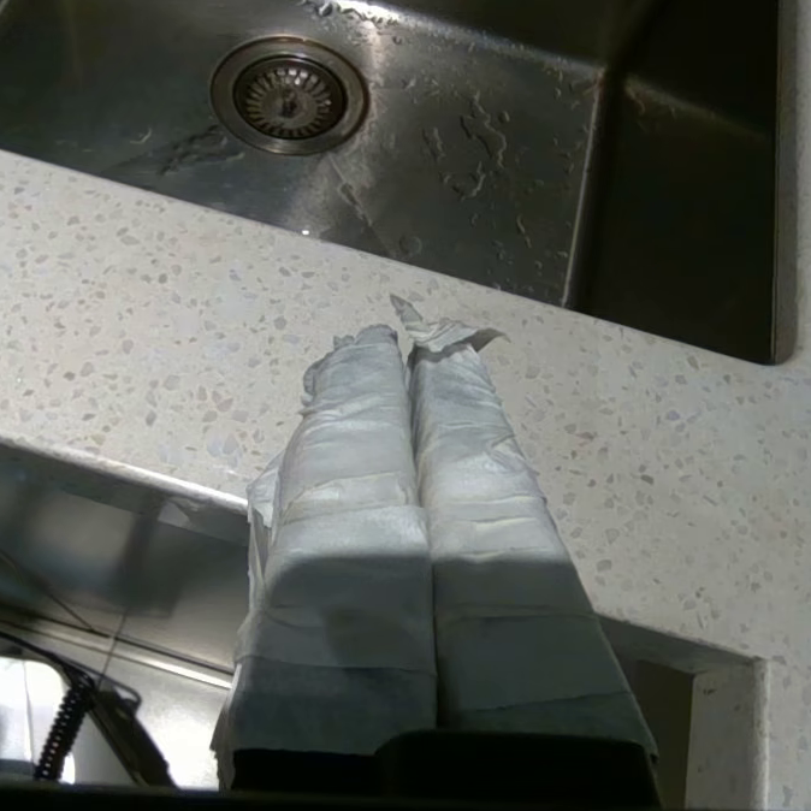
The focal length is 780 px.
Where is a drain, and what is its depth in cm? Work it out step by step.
Pixel: (288, 90)
Edges: (212, 96), (365, 96)
Apparent size = 365 - 212 = 153 px
Physical size ≈ 11.6 cm
Distance = focal length · physical size / apparent size = 780 · 11.6 / 153 = 59.1 cm
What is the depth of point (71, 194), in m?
0.258
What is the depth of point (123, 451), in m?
0.222
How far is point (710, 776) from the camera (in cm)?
22.0
